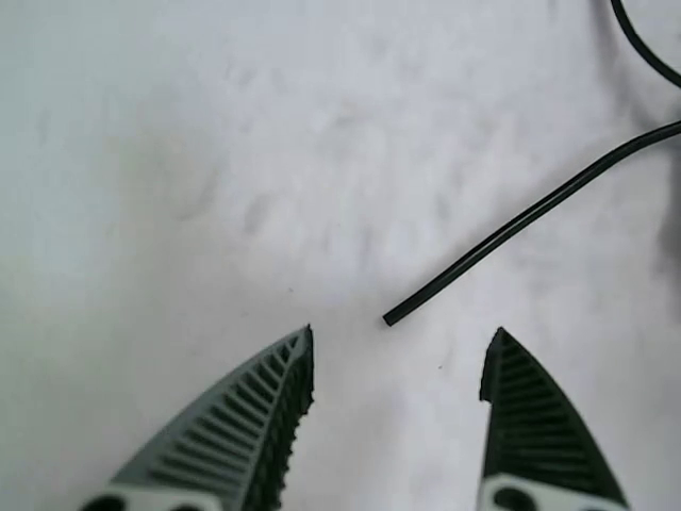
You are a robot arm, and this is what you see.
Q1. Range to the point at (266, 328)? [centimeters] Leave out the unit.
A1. 15.0

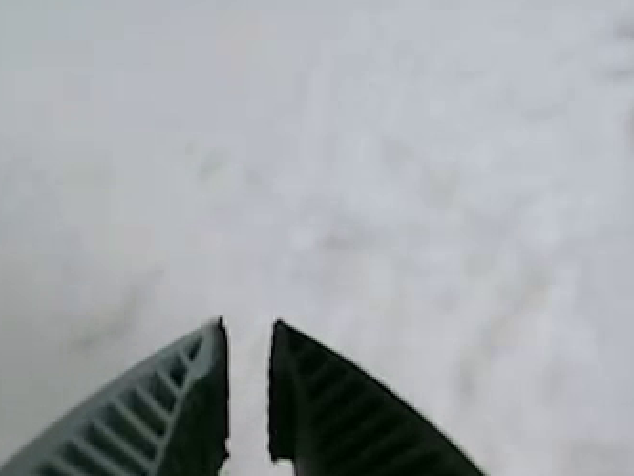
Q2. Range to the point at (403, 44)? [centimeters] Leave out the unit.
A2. 23.2

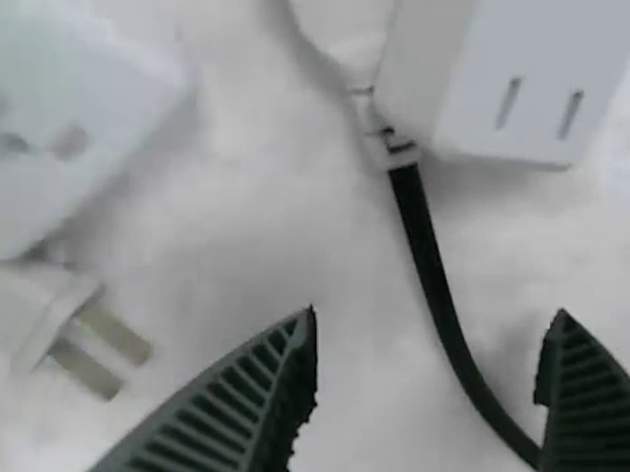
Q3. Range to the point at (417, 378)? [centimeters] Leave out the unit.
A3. 13.7

